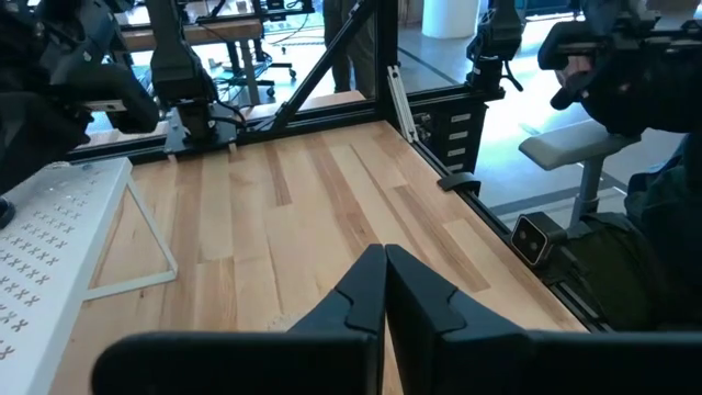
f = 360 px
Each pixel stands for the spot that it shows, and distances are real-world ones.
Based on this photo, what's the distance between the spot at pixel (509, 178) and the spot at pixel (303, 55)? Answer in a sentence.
I get 8.9 feet.
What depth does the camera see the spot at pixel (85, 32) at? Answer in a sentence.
It's about 1.1 feet away.
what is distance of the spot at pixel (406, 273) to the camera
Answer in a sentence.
I'd say 0.3 feet.
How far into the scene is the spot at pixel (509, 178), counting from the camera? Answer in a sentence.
The camera is 6.6 feet from the spot at pixel (509, 178).
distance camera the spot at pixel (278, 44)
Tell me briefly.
12.3 feet from the camera.
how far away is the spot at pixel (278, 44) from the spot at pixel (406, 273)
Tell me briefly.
Around 13.5 feet.
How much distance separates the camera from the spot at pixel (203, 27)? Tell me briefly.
Roughly 6.5 feet.
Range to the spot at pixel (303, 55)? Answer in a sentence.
The spot at pixel (303, 55) sits about 12.5 feet away.
